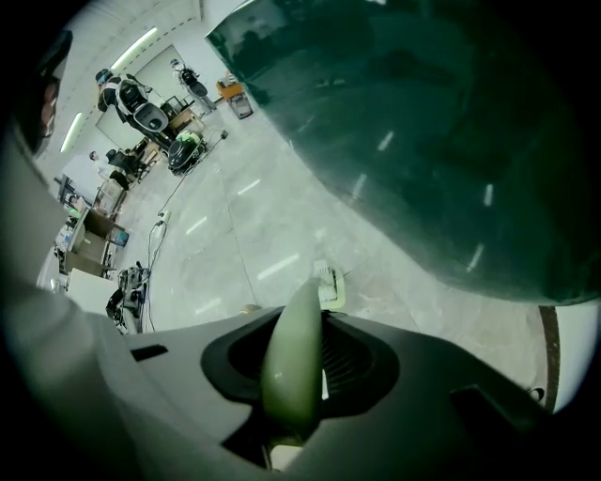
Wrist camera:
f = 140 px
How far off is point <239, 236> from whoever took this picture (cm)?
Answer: It's roughly 56.2 centimeters from the lens.
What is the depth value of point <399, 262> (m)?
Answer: 0.376 meters, roughly.
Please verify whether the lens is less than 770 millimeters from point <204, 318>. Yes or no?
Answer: yes
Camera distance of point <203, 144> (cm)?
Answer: Around 103.9 centimeters.
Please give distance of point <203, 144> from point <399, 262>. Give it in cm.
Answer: Close to 170.5 centimeters.
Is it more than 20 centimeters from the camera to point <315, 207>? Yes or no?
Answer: yes
